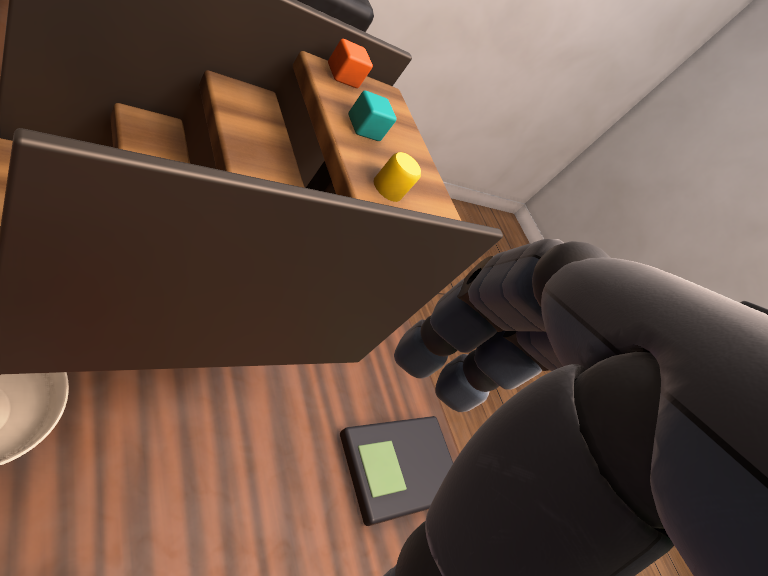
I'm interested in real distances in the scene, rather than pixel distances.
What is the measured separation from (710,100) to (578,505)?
2965 mm

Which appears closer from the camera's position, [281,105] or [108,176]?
[108,176]

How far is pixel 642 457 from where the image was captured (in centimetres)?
6.2

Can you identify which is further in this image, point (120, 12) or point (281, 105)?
point (281, 105)

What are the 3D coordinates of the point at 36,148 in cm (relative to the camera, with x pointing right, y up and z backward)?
(-15.1, 6.1, -22.7)

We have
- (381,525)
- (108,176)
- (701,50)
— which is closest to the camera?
(108,176)

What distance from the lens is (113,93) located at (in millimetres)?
464

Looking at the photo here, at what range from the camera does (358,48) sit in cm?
47.3

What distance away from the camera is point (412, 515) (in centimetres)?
72.9

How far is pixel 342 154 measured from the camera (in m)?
0.413

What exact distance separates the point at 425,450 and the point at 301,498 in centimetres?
21.0

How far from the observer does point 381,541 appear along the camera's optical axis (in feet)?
2.233

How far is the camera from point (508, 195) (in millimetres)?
3096

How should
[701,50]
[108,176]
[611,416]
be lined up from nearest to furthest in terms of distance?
[611,416] < [108,176] < [701,50]

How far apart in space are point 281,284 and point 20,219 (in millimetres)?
167

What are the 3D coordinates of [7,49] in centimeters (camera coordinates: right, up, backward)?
(-29.4, 18.6, -40.6)

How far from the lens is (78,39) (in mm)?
416

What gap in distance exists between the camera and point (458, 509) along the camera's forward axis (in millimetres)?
76

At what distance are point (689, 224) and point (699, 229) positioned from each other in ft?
0.171

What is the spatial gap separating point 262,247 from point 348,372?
0.496 m

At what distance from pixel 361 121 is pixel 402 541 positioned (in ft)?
1.801

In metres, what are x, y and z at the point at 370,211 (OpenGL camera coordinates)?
(-0.009, 0.050, -0.341)

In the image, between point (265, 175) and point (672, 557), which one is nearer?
point (265, 175)
